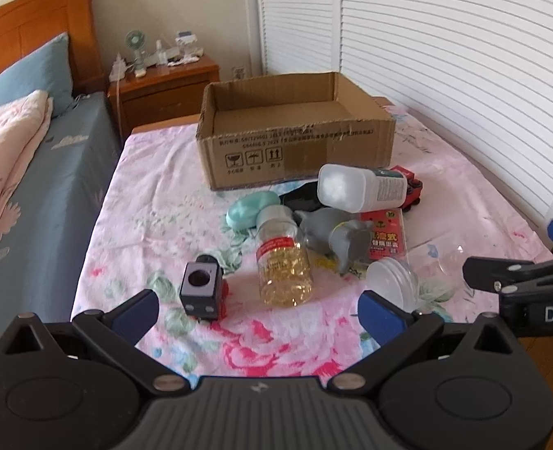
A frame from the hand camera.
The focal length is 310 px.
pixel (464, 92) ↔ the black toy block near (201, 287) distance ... 626 mm
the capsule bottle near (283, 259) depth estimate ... 247 mm
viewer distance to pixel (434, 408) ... 48 mm
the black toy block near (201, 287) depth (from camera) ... 222 mm
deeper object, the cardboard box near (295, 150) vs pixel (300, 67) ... pixel (300, 67)
